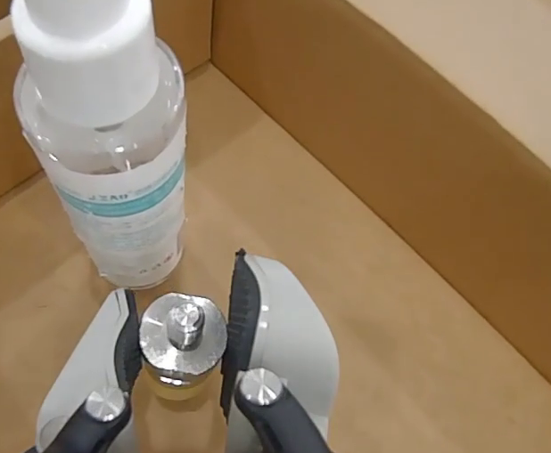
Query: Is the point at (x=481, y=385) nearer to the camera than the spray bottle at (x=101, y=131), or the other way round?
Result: The spray bottle at (x=101, y=131), by the look of it.
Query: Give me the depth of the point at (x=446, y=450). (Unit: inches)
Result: The camera is 6.5 inches from the point at (x=446, y=450).
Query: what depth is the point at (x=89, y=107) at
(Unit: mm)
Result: Somewhere near 84 millimetres.
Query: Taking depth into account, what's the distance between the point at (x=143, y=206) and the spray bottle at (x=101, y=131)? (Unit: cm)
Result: Best guess: 2.9 centimetres.
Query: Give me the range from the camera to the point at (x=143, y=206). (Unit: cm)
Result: Its depth is about 11.3 centimetres.
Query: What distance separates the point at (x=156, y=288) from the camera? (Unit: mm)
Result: Looks like 173 millimetres.
